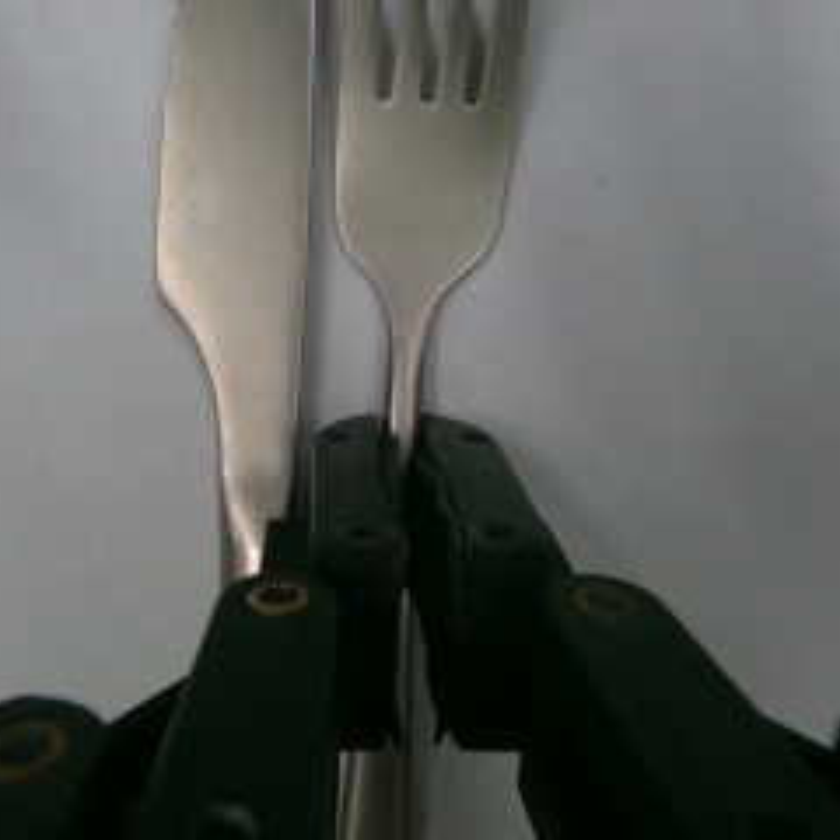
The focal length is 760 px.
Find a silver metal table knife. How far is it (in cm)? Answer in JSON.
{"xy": [236, 120], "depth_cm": 10.4}
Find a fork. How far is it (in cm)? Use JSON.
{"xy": [428, 113], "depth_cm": 10.2}
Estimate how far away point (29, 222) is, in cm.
10.7
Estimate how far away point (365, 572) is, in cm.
7.1
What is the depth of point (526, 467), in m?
0.11
